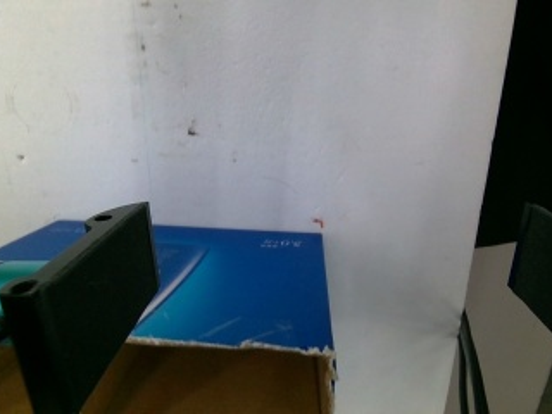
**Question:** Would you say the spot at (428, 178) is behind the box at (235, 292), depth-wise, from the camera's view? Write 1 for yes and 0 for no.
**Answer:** 1

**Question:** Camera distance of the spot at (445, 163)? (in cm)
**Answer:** 31.8 centimeters.

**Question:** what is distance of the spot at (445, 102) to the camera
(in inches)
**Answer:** 11.9 inches.

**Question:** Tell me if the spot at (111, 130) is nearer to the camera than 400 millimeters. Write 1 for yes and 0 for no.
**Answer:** 1

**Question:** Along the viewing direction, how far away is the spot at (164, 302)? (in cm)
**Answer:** 22.5 centimeters.

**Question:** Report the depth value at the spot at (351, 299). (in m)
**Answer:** 0.364 meters.

